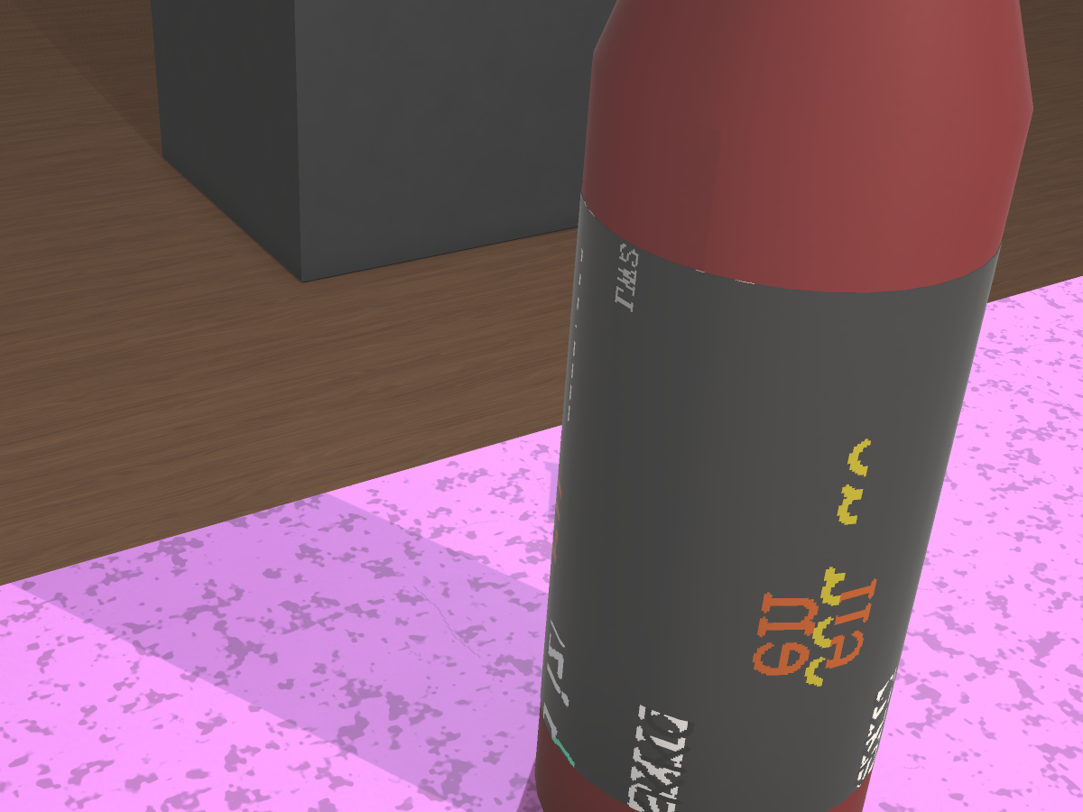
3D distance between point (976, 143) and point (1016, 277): 228.6 cm
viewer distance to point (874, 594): 16.6 cm
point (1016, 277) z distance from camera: 229.7 cm
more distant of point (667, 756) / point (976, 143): point (667, 756)
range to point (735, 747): 17.3 cm
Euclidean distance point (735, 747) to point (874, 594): 2.6 cm
